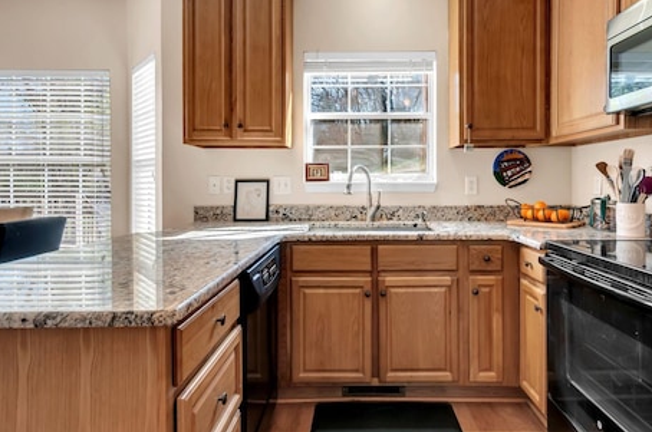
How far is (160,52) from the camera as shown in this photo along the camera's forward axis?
9.87ft

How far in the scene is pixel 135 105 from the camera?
3.40 m

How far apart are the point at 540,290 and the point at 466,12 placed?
157 cm

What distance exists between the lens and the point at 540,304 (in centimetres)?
196

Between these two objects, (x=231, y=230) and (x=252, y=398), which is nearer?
(x=252, y=398)

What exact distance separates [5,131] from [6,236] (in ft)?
6.16

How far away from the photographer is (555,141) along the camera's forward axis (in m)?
2.38

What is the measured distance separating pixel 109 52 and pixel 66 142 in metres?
0.77

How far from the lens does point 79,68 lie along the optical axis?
3508 millimetres

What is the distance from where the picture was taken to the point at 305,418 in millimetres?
2301

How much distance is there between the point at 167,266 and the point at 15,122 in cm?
301

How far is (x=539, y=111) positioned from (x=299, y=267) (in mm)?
1588

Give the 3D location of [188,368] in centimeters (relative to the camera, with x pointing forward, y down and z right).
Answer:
(109, 35, -31)

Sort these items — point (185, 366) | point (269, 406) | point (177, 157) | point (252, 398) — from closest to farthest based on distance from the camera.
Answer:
point (185, 366) < point (252, 398) < point (269, 406) < point (177, 157)

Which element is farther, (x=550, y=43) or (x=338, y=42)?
(x=338, y=42)

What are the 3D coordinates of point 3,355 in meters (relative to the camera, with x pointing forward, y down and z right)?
(1.00, 0.28, -0.65)

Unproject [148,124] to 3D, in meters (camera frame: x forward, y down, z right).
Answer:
(3.27, -0.66, -1.24)

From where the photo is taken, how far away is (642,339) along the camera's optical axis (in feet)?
3.98

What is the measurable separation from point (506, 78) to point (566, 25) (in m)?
0.40

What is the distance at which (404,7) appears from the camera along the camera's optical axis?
282 centimetres

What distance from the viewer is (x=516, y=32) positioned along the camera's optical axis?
240 centimetres

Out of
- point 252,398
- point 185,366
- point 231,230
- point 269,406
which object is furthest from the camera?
point 231,230

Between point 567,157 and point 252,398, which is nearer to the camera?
point 252,398
